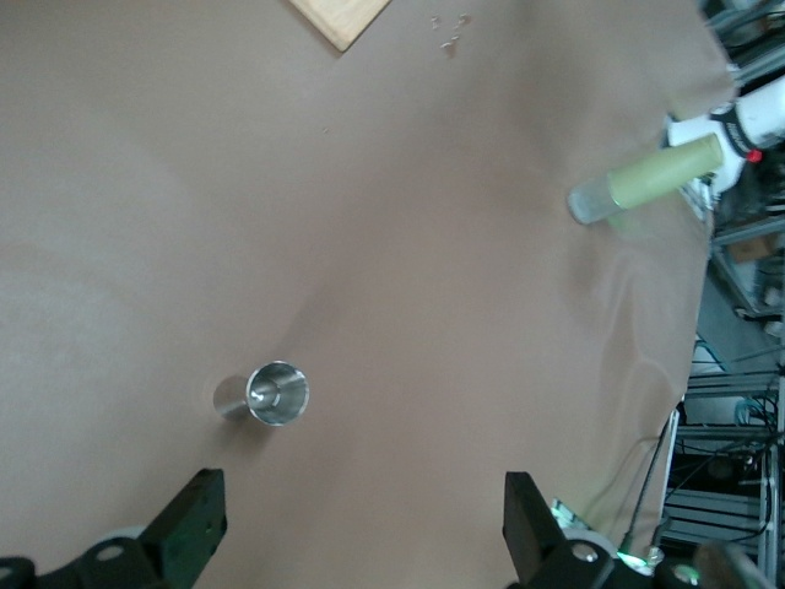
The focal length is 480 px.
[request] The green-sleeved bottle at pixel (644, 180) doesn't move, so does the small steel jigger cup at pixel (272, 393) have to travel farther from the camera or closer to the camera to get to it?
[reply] farther
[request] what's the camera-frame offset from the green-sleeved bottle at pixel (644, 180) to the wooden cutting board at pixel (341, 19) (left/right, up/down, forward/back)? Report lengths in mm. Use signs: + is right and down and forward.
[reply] -453, -170, -136
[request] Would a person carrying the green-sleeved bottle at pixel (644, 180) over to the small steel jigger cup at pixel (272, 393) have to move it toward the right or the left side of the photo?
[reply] left
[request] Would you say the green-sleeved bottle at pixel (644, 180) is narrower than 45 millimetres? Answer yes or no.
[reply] no
